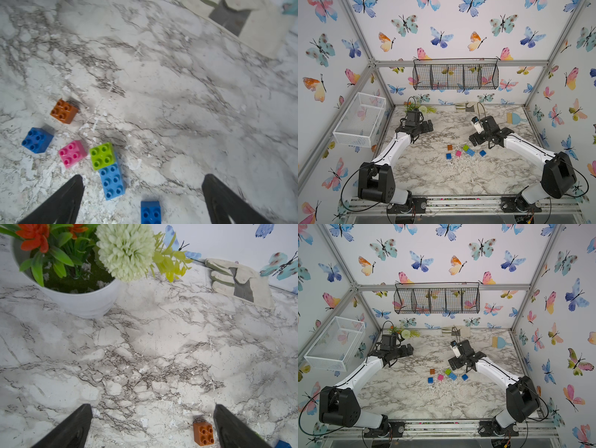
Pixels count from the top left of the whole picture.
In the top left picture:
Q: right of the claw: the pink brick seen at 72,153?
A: nope
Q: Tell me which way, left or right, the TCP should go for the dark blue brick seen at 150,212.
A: right
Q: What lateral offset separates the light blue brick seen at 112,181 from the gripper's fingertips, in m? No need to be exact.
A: 0.05 metres to the left
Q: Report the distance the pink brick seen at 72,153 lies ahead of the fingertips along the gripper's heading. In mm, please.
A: 94 millimetres
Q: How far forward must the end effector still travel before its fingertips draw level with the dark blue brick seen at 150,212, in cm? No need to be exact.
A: 5 centimetres
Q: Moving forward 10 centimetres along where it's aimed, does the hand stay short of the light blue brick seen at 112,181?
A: nope
